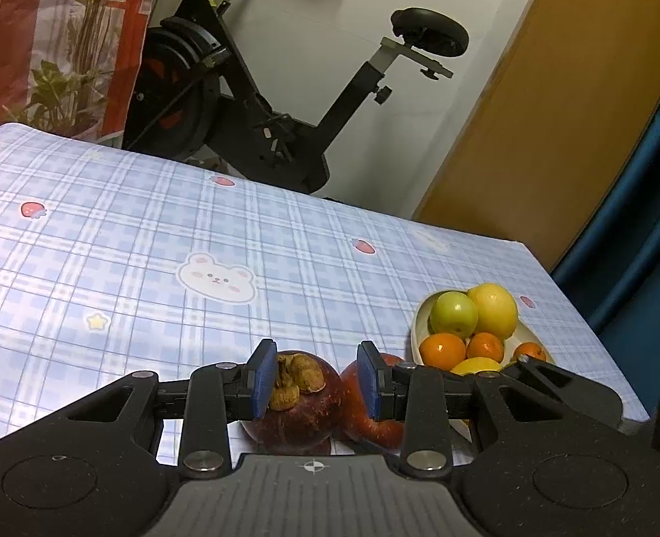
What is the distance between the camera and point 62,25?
0.551 metres

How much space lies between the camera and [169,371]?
216 mm

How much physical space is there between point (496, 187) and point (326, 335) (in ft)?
1.692

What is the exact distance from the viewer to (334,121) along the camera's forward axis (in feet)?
3.192

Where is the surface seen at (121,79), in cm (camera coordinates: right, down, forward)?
(-57.4, -52.4, 84.6)

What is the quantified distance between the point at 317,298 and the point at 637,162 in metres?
0.665

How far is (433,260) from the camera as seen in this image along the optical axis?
1.527 feet

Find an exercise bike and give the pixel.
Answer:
[272,108]

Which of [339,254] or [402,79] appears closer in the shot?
[339,254]

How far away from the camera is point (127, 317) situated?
23.1 cm

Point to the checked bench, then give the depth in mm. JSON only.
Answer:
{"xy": [119, 271], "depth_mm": 258}

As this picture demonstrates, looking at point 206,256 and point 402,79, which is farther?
point 402,79

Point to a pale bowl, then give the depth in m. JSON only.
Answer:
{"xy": [417, 323], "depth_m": 0.323}

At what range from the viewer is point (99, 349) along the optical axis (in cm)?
20.4

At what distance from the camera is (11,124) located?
340mm

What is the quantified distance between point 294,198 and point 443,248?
0.701ft

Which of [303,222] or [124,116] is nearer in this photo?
[303,222]

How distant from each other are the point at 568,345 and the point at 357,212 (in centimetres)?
34.3

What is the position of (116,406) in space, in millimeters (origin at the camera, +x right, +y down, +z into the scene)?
(-53, 35, 80)

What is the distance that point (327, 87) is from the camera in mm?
1184
